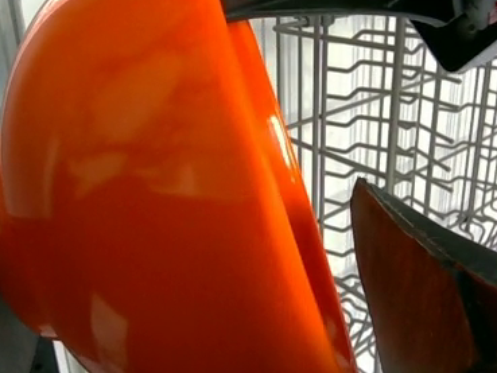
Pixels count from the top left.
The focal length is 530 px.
1. How far apart sideways are the gripper tips and the small orange bowl at pixel <120, 146>, and in what direction? Give it in metres. Reply in plain English.
Just about 0.008 meters to the left.
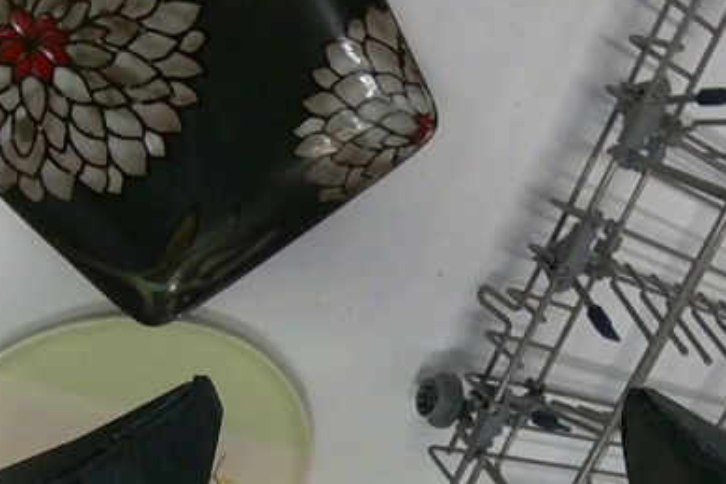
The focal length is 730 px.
2. How far apart sideways are the gripper tips and the black square floral plate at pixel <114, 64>, and in what direction? Give it in metres. Reply in plain English.
Just about 0.147 meters to the left.
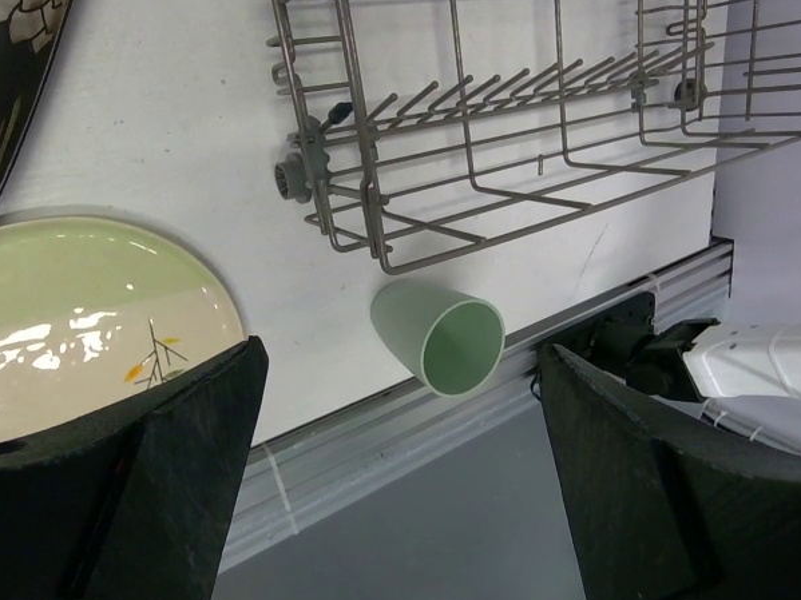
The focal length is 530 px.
3. How far apart sideways are the gripper tips and the cup at pixel <444, 341>, and in what direction? Give it in metres. Reply in plain English.
Just about 0.023 meters to the right.
